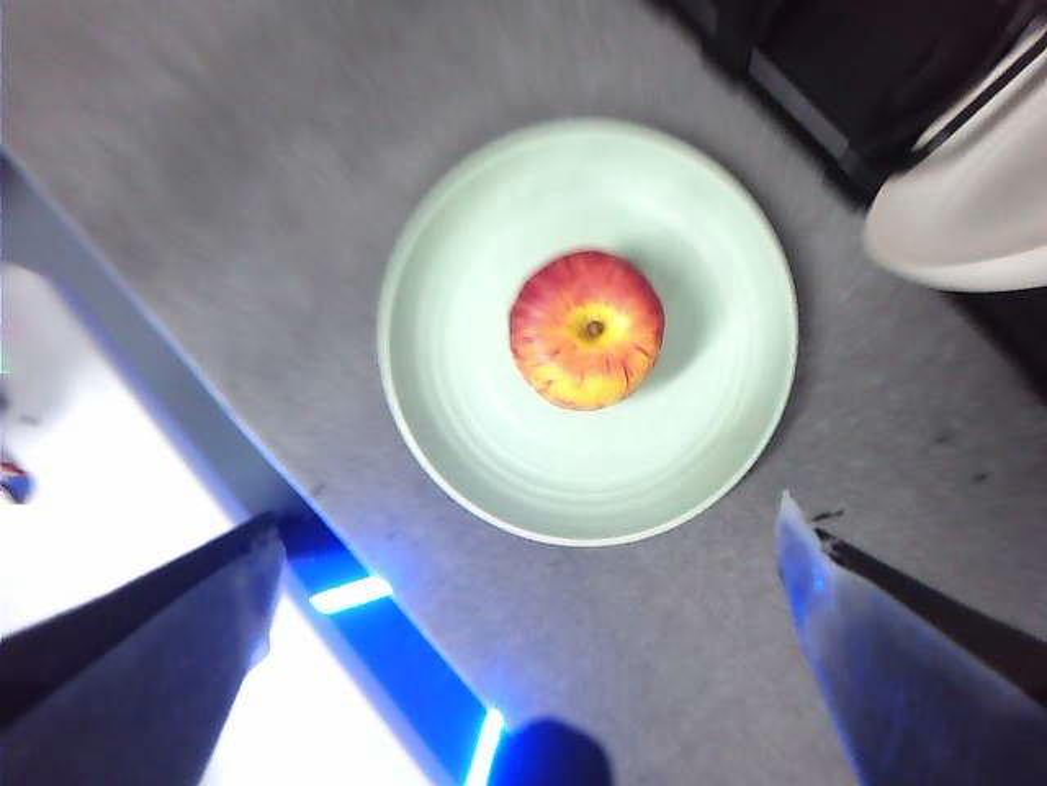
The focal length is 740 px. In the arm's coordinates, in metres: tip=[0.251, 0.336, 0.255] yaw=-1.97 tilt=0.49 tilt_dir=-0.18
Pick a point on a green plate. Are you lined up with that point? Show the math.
Green plate: pixel (627, 470)
Going straight down, the gripper lands at: (587, 493)
Gap right in the image ≈ 0.020 m
Gap up in the image ≈ 0.011 m
Image right, in the arm's axes = (cos(yaw), sin(yaw)) = (cos(-1.97), sin(-1.97)) = (-0.389, -0.921)
Image up, in the arm's axes = (-sin(yaw), cos(yaw)) = (0.921, -0.389)
Move = gap right × image right + gap up × image up = 0.020 × (-0.389, -0.921) + 0.011 × (0.921, -0.389) = (0.002, -0.023) m
New position = tip + move = (0.251, 0.336) + (0.002, -0.023) = (0.253, 0.313) m
Distance to move = √(0.002² + (-0.023)²) = 0.023 m
Lined up (within 0.02 m)? 0.023 ≥ 0.02, so no
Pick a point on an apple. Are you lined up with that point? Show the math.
Apple: pixel (586, 318)
Going straight down, the gripper lands at: (587, 493)
Gap right in the image ≈ 0.002 m
Gap up in the image ≈ 0.075 m
Image right, in the arm's axes = (cos(yaw), sin(yaw)) = (cos(-1.97), sin(-1.97)) = (-0.389, -0.921)
Image up, in the arm's axes = (-sin(yaw), cos(yaw)) = (0.921, -0.389)
Move = gap right × image right + gap up × image up = 0.002 × (-0.389, -0.921) + 0.075 × (0.921, -0.389) = (0.068, -0.031) m
New position = tip + move = (0.251, 0.336) + (0.068, -0.031) = (0.319, 0.305) m
Distance to move = √(0.068² + (-0.031)²) = 0.075 m
Lined up (within 0.02 m)? 0.075 ≥ 0.02, so no
